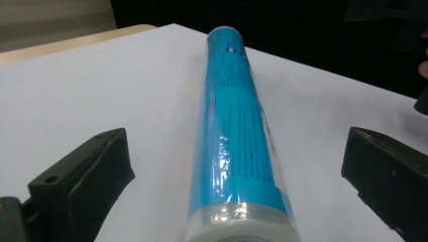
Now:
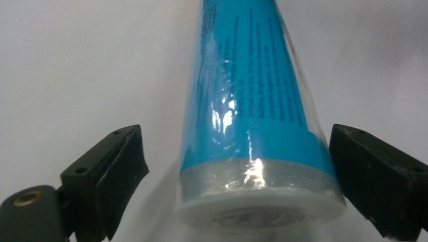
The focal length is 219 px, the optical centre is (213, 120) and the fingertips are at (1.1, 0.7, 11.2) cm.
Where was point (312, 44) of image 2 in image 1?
[286, 119]
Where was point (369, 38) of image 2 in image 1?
[329, 117]
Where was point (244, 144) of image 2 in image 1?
[234, 193]
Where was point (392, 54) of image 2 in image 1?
[345, 130]
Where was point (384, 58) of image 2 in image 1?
[339, 133]
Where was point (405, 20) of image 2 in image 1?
[354, 104]
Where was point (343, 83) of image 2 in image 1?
[309, 151]
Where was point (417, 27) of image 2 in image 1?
[363, 110]
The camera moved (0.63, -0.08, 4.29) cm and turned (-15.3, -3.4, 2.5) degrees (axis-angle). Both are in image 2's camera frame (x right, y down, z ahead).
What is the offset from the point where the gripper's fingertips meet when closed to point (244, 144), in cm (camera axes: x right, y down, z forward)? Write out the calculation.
In image 1: (234, 193)
Lens distortion: small, but the point shifts too little to triangulate reliably
Depth by eye ≈ 6.5 cm
Right of the camera = (x - centre x) × depth / focal length = (244 - 213) × 6.5 / 219 = 0.9 cm
Down from the camera = (y - centre y) × depth / focal length = (144 - 120) × 6.5 / 219 = 0.7 cm
From the fingertips = (right, down, depth) - fingertips = (0.9, 0.7, 6.5) - (1.1, 0.7, 11.2) = (-0.2, 0.0, -4.7) cm
Between the fingers? maybe
